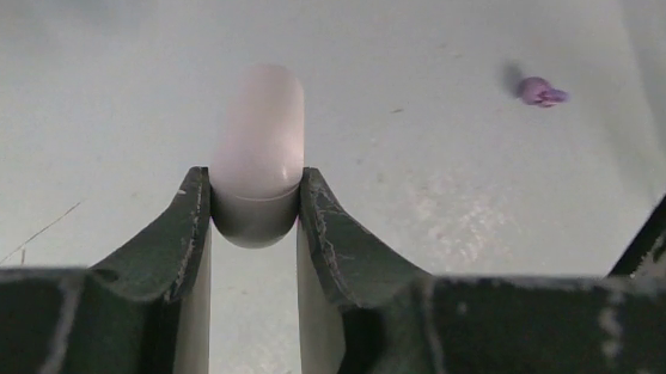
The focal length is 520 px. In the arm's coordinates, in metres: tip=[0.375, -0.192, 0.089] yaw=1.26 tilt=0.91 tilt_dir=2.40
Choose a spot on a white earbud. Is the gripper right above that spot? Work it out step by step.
White earbud: at (255, 170)
Where the gripper would land: (173, 147)
Offset right in the image: about -0.011 m, after correcting for the viewing angle (in raw pixels, the point is right of the landing spot)
Offset up in the image: about 0.007 m, after correcting for the viewing angle (in raw pixels, the point is below the landing spot)
Image right, in the arm's axes = (cos(yaw), sin(yaw)) = (cos(1.26), sin(1.26)) = (0.306, 0.952)
Image up, in the arm's axes = (-sin(yaw), cos(yaw)) = (-0.952, 0.306)
Move = offset right * image right + offset up * image up = -0.011 * (0.306, 0.952) + 0.007 * (-0.952, 0.306) = (-0.010, -0.008) m
Target = tip + move = (0.375, -0.192) + (-0.010, -0.008) = (0.365, -0.200) m
Distance to move = sqrt((-0.010)^2 + (-0.008)^2) = 0.013 m
Lined up (within 0.02 m)? 0.013 < 0.02, so yes
